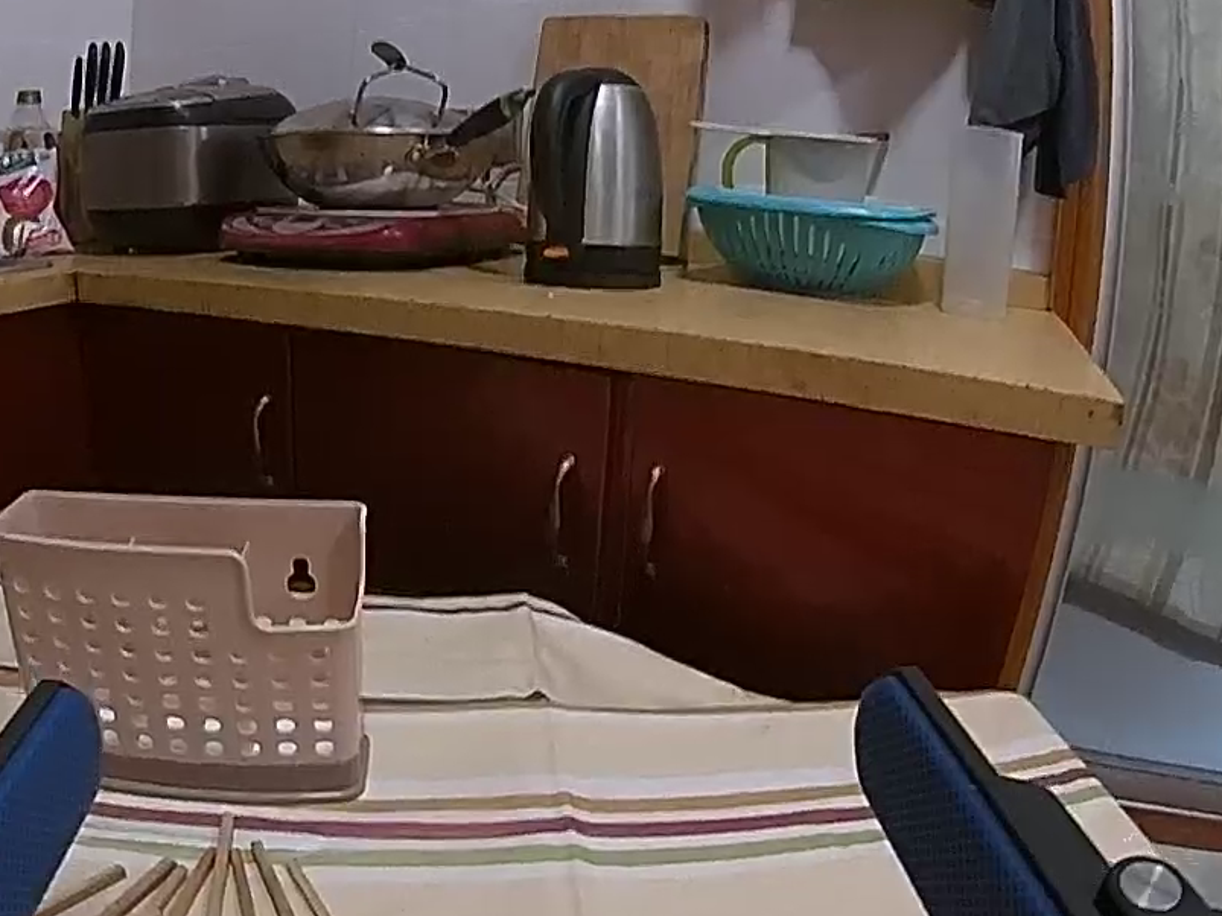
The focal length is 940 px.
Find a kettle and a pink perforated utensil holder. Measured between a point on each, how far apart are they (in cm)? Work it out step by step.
Kettle: at (591, 119), depth ≈ 88.7 cm
Pink perforated utensil holder: at (203, 621), depth ≈ 41.5 cm
Offset in the image plane ≈ 46.5 cm
Depth offset = 88.7 − 41.5 = 47.2 cm
Distance = √(offset in the image plane² + depth offset²) = √(46.5² + 47.2²) = 66.3 cm
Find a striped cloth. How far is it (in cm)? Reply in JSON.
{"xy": [633, 909], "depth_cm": 37.8}
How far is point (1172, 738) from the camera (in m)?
1.22
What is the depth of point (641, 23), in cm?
120.9
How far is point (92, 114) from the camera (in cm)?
118.3
